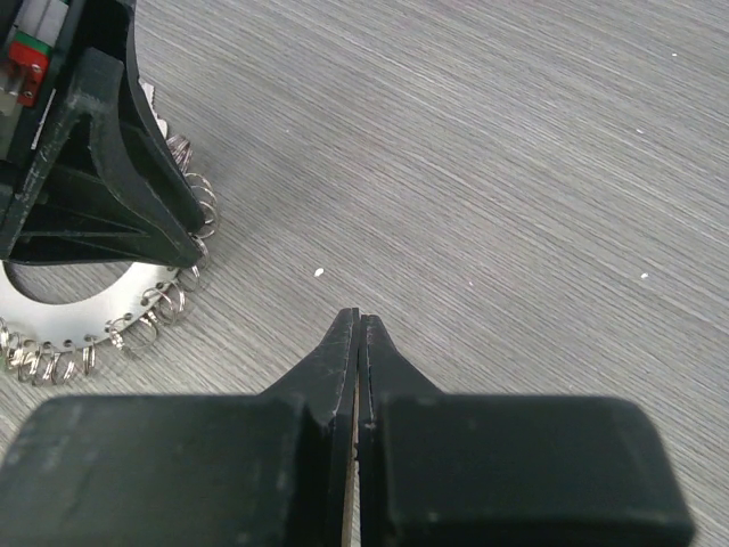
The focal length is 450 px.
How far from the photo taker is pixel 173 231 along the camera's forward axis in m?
0.196

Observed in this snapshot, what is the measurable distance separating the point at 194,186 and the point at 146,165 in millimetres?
74

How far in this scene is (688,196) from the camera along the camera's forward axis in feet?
0.806

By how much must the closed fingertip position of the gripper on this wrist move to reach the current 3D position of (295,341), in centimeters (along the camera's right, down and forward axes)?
(-3.4, 1.8, 8.4)

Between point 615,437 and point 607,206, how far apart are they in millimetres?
248

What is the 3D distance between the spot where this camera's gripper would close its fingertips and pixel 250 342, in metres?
0.105

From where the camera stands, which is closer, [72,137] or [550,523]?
[550,523]

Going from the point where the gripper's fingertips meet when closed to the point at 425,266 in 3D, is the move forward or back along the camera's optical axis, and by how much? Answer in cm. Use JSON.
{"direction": "forward", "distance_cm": 9.3}

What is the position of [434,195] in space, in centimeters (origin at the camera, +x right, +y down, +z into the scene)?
(3.9, -4.4, 25.6)

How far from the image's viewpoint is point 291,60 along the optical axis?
11.61 inches

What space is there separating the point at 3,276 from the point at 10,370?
0.184 ft

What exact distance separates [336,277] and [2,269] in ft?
0.638

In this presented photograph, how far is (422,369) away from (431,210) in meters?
0.089

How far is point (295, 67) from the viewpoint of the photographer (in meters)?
0.293

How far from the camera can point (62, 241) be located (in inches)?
7.35

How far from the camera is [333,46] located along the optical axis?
29.7 cm

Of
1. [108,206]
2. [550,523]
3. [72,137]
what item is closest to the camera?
[550,523]

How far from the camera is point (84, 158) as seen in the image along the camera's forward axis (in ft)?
0.477

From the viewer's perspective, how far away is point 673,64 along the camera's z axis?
27.5cm

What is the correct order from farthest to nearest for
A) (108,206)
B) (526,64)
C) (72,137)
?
1. (526,64)
2. (108,206)
3. (72,137)

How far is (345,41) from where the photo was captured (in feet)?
0.976

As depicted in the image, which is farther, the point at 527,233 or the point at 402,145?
the point at 402,145

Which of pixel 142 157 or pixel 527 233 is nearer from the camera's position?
pixel 142 157

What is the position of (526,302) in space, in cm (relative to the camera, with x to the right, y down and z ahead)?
(8.4, 1.5, 23.2)

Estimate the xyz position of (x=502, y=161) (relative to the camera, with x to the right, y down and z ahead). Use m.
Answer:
(0.080, -0.065, 0.260)

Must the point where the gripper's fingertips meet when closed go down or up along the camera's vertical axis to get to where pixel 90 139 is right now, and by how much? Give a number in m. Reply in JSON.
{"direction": "up", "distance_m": 0.056}
